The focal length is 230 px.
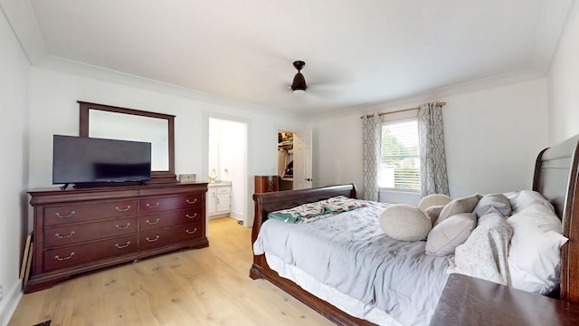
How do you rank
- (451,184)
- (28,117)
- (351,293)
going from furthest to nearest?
(451,184), (28,117), (351,293)

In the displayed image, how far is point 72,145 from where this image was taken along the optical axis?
2.63 metres

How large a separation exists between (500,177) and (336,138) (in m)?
2.80

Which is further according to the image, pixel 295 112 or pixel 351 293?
pixel 295 112

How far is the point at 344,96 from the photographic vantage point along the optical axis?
13.1 ft

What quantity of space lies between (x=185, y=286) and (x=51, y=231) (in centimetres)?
148

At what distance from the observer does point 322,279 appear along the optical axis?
5.91 ft

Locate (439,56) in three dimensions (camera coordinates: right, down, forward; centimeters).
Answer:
(164, -117, 255)

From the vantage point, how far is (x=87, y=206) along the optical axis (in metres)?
2.58

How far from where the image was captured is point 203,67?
2854 millimetres

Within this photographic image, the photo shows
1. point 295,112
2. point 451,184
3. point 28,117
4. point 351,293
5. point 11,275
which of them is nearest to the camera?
point 351,293

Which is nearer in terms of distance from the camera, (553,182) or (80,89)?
(553,182)

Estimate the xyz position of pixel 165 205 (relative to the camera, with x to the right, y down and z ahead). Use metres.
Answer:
(-1.69, 0.57, 3.15)

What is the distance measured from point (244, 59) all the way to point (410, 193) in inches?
133

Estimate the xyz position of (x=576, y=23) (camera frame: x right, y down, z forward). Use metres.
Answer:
(2.08, -1.01, 1.68)

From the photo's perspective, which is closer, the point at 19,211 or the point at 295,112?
the point at 19,211

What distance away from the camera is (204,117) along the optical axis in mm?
3906

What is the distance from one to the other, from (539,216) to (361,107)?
12.3ft

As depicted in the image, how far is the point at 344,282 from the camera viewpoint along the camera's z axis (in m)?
1.66

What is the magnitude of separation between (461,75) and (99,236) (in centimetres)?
491

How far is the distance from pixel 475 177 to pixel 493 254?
2894 mm

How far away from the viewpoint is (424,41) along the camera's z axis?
2234 millimetres

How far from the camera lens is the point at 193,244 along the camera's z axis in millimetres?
3385
